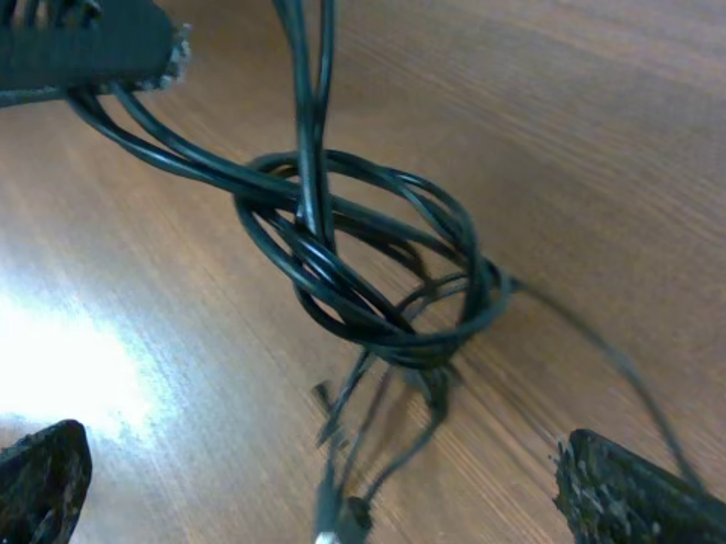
Operator: Which one is closer to the lens, the spot at (212, 59) or the spot at (394, 256), in this image?
Robot: spot at (394, 256)
Operator: distance camera the spot at (513, 513)
Use cm. Number only.
Robot: 24.9
Operator: Which is at less depth: the spot at (5, 301) or the spot at (76, 464)?
Robot: spot at (76, 464)
Operator: How much more remote from the camera is the spot at (401, 112) than the spot at (625, 331)? Use cm. Number only.
Robot: 13.8
Operator: Between the spot at (401, 112) and the spot at (5, 301), how far is it? Use cm. Number only.
Robot: 40.0
